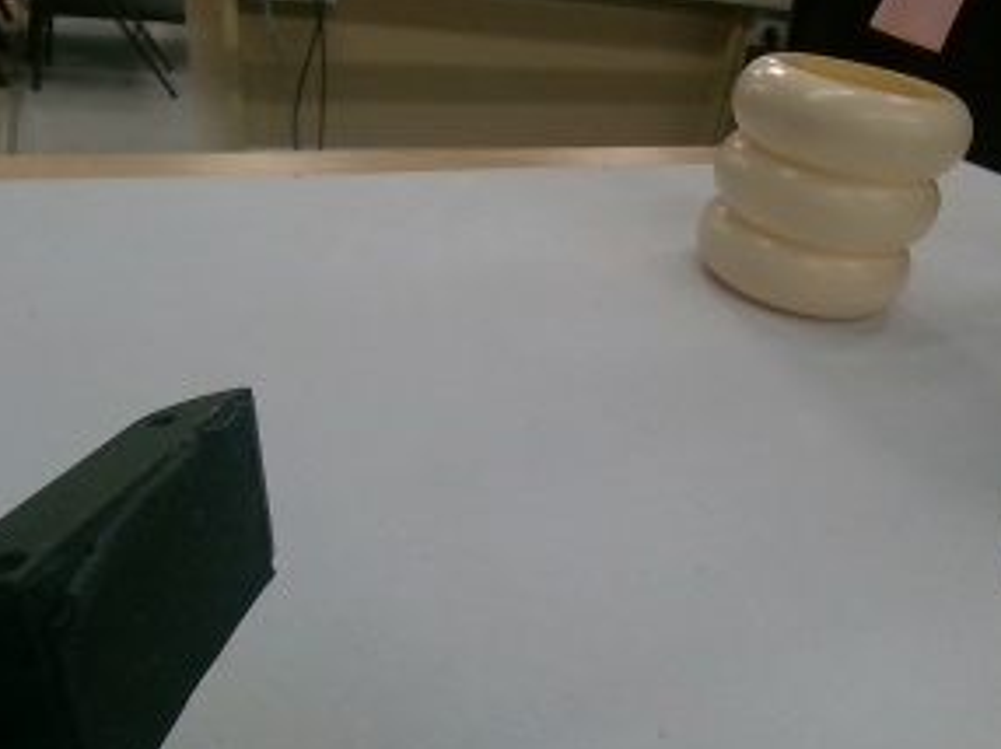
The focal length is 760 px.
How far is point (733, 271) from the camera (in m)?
0.35
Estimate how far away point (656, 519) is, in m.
0.22
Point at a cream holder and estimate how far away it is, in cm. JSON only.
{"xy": [841, 148], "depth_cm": 30.6}
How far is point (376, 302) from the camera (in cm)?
29.8
